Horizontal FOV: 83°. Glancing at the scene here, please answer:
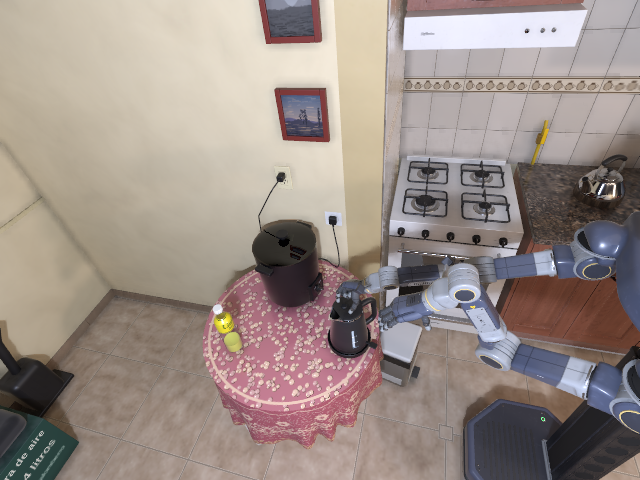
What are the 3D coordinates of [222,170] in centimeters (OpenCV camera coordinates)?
(-44.7, -31.8, 166.1)

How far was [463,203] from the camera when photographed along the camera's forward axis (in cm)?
178.1

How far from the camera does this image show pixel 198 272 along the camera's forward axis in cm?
228.9

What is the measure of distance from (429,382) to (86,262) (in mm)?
2383

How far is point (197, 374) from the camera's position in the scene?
88.21 inches

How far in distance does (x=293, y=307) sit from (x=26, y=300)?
168.5 centimetres

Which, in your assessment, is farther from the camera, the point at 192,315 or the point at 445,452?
the point at 192,315

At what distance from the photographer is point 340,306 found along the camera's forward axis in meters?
1.386

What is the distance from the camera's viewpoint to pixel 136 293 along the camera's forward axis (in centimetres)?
268.8

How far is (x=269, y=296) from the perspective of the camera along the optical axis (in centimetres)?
168.2

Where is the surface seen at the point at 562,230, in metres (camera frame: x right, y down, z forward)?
(1.073, -0.042, 1.605)

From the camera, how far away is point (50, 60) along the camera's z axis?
149.7 centimetres

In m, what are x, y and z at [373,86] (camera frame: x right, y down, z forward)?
(0.182, -0.521, 1.231)

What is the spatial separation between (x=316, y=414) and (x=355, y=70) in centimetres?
125.7

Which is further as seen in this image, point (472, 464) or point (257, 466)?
point (257, 466)

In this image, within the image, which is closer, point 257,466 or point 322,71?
point 322,71

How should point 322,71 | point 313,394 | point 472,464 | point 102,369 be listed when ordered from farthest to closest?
point 102,369 > point 472,464 > point 313,394 > point 322,71

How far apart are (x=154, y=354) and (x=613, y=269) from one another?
7.975ft

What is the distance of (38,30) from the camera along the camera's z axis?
1.417 meters

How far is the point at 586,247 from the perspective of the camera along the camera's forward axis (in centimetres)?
98.5

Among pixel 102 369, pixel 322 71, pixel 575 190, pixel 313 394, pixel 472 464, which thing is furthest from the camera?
pixel 102 369

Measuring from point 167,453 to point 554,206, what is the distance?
232.6cm

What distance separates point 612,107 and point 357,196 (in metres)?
1.322
